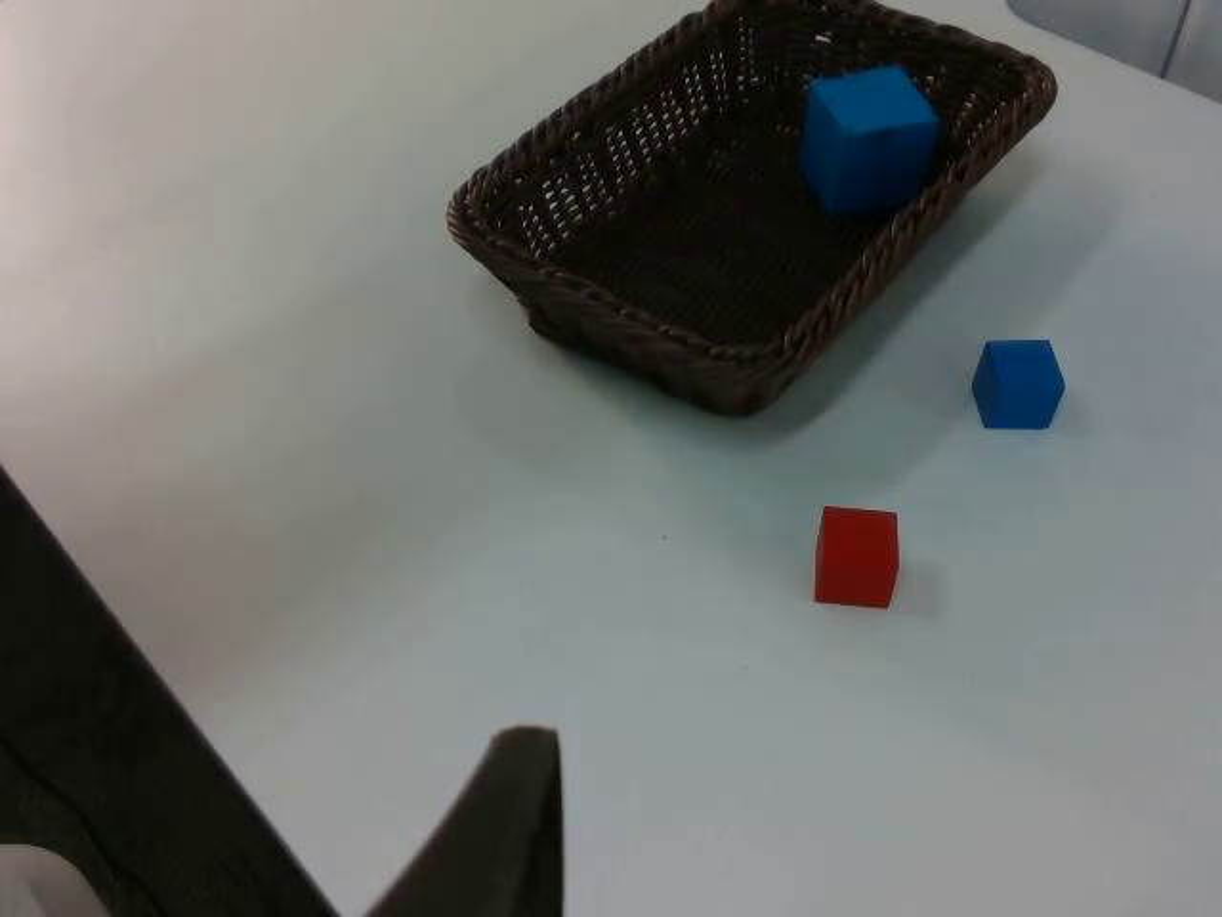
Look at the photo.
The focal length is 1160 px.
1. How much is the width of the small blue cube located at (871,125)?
73 mm
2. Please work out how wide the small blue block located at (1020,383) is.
41 mm
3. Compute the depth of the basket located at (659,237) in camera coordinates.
612 mm
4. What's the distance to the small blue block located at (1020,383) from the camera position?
513 mm
